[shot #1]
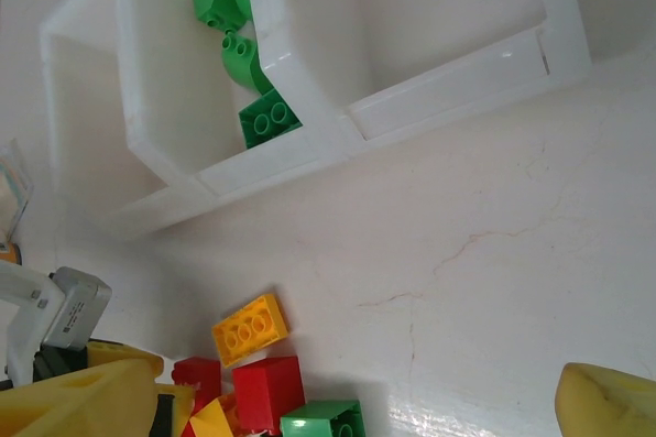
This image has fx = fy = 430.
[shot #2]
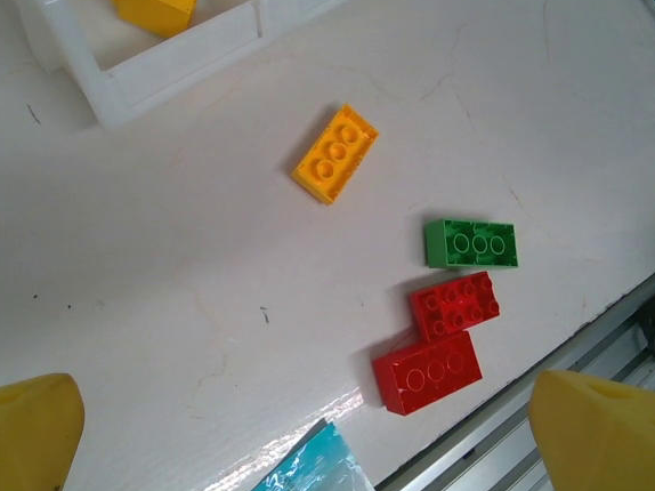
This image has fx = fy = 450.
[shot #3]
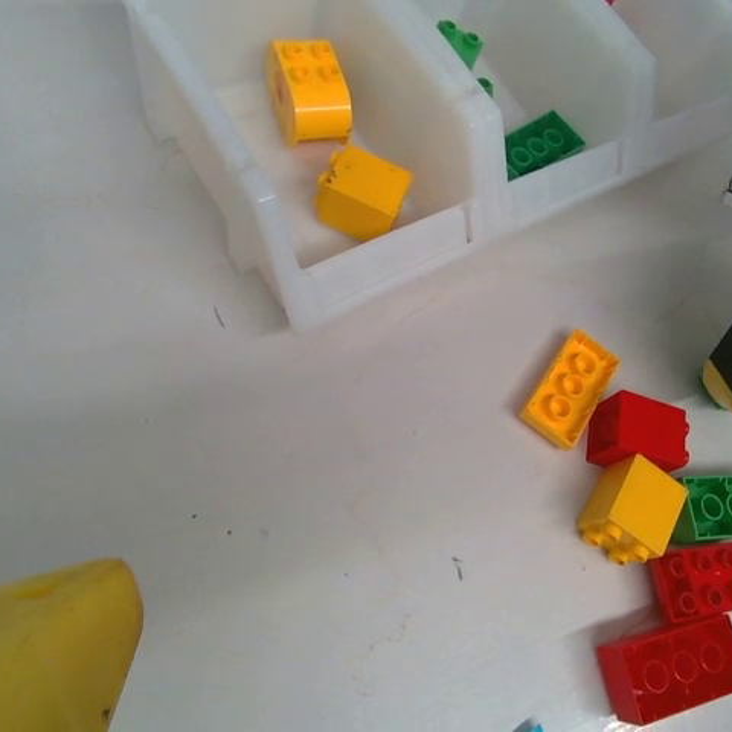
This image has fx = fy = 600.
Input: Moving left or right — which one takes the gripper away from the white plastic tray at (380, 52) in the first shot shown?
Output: Left
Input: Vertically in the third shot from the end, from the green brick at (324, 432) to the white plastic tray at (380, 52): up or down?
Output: Up
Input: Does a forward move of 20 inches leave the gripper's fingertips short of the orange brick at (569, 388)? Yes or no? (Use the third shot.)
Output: No
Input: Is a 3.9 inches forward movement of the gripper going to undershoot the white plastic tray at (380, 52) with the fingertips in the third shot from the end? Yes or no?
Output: Yes
